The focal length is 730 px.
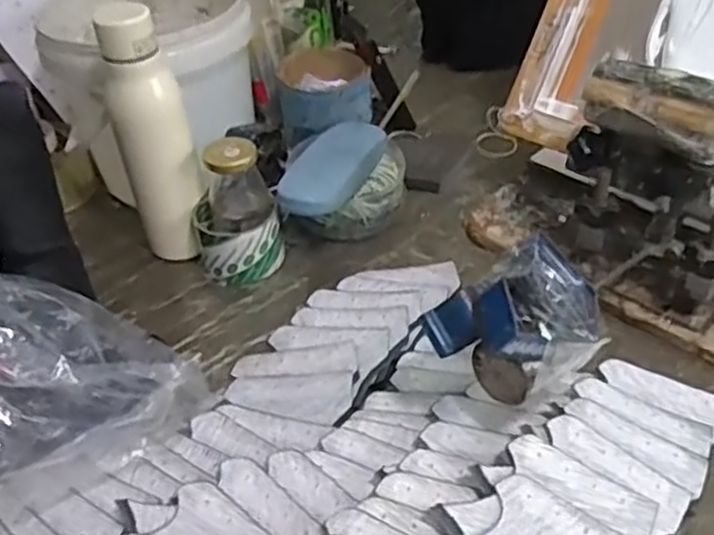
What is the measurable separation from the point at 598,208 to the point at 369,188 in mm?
232

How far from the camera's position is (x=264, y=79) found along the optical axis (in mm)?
916

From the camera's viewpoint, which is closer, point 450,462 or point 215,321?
point 450,462

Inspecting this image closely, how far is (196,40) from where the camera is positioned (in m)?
0.68

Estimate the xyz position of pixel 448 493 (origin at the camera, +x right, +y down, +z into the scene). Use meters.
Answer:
(0.062, 0.152, 0.487)

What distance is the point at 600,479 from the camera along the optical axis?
489 mm

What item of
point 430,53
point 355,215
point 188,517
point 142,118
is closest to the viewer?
point 188,517

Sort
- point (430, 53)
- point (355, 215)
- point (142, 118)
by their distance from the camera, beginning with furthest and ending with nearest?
point (430, 53) > point (355, 215) > point (142, 118)

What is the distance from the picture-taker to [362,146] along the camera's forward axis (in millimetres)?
719

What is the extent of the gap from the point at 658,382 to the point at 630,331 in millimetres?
69

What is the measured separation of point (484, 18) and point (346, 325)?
55.3 centimetres

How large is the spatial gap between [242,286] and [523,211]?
0.958 feet

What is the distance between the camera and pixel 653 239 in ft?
2.05

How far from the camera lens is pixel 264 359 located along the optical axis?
2.020 feet

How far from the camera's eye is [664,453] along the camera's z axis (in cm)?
51.3

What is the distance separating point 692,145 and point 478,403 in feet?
0.82

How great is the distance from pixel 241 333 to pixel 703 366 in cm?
39.5

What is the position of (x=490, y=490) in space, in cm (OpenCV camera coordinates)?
(8.8, 14.6, 47.4)

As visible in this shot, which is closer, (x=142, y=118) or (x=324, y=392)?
(x=324, y=392)

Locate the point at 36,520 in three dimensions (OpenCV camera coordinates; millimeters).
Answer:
(-216, 171, 499)

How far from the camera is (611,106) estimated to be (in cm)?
57.7

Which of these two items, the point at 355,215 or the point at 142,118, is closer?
the point at 142,118

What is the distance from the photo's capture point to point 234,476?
1.698ft
